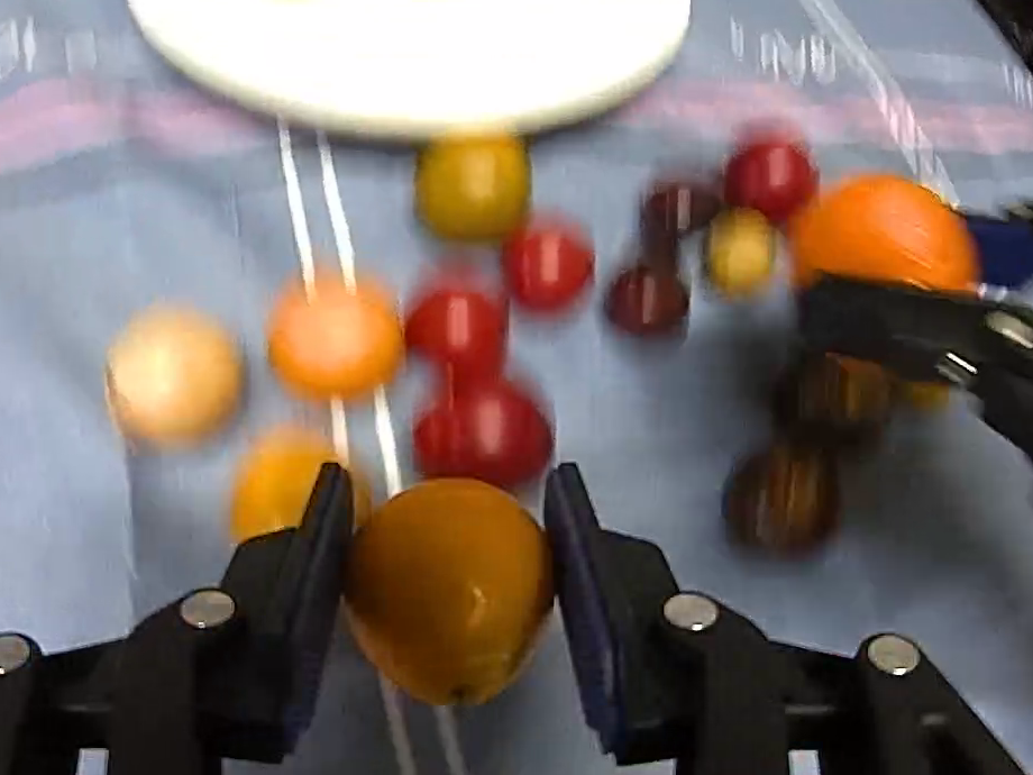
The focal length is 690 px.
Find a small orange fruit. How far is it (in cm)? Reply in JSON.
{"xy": [336, 338], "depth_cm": 18.2}
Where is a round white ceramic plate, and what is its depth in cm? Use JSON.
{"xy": [567, 14], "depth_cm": 28.9}
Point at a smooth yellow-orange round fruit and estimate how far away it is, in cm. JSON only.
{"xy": [448, 572], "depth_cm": 9.7}
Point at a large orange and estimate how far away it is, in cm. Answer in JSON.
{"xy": [872, 227], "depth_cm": 12.0}
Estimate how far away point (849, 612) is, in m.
0.186
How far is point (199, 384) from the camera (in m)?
0.169
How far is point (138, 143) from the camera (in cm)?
22.9
